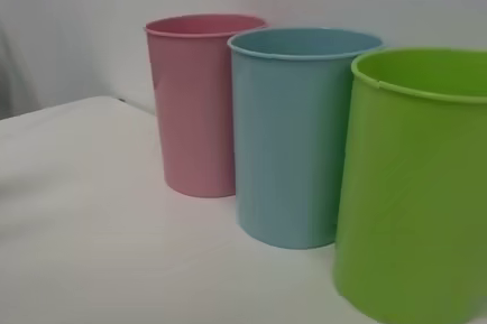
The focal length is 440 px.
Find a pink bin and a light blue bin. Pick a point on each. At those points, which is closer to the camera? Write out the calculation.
Pink bin: pixel (190, 65), depth ≈ 53.3 cm
Light blue bin: pixel (290, 103), depth ≈ 43.4 cm
Compare the depths: 43.4 < 53.3
Answer: light blue bin
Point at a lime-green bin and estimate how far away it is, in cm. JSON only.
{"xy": [413, 222], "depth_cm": 35.5}
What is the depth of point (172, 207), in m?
0.62
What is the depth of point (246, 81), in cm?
44.9
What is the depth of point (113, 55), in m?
1.01
